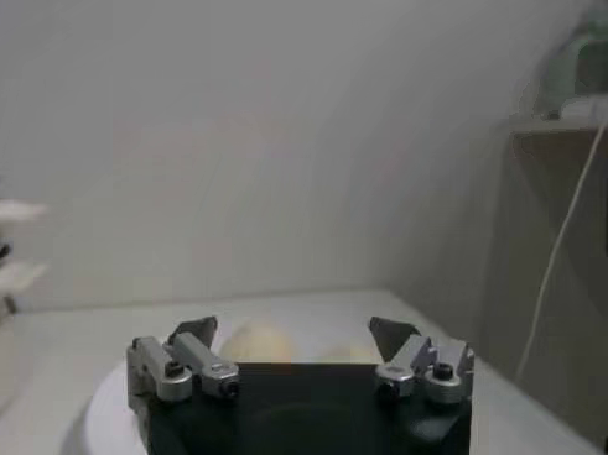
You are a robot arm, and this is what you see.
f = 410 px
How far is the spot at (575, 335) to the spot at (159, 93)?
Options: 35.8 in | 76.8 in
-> 35.8 in
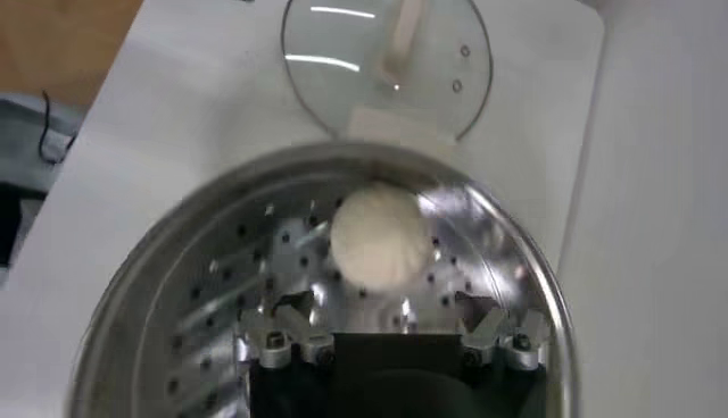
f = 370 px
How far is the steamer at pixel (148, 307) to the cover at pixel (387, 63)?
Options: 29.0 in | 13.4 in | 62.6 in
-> 13.4 in
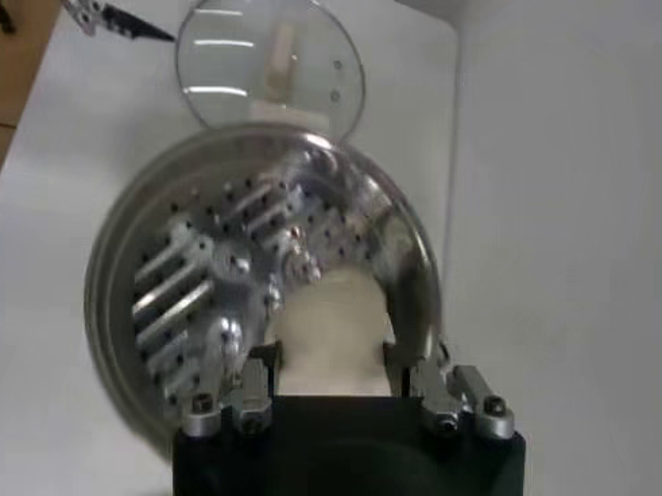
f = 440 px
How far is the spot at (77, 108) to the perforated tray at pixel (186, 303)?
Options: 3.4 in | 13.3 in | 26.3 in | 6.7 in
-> 13.3 in
